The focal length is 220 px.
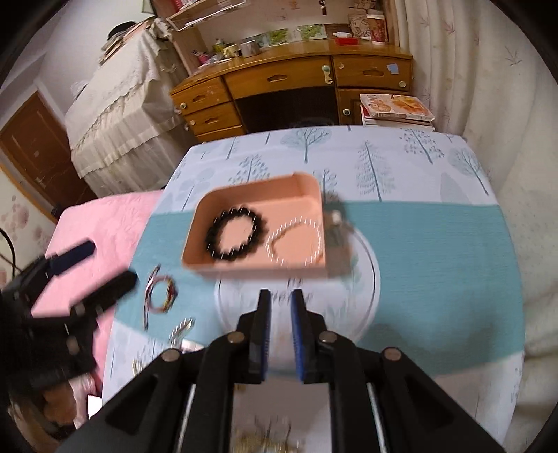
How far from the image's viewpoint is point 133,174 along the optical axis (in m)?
1.264

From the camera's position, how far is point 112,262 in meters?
0.553

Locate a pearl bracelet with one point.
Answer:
[296, 240]

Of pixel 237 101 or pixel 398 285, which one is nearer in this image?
pixel 398 285

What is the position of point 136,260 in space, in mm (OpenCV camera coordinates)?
(-276, 39, 343)

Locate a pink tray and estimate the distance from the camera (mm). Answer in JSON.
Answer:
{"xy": [251, 268], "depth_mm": 225}

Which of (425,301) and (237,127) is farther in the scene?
(237,127)

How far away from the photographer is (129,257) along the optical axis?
534 millimetres

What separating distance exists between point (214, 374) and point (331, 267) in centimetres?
20.6

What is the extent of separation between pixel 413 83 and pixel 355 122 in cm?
36.3

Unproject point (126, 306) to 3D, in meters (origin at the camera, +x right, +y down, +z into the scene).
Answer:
(-0.276, 0.119, 0.297)

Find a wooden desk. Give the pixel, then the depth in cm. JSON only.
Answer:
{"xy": [279, 80], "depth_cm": 74.3}

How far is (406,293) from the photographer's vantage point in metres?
0.205

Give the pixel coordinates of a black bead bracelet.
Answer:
(237, 237)

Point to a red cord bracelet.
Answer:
(162,293)

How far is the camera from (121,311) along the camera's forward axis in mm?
294

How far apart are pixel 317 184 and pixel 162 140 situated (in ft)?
3.902

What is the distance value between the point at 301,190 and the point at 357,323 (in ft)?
0.623

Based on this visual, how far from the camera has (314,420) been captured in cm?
16.2

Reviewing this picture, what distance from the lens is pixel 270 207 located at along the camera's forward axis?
1.024 feet

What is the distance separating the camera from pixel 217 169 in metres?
0.401

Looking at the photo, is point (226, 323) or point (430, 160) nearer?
point (226, 323)
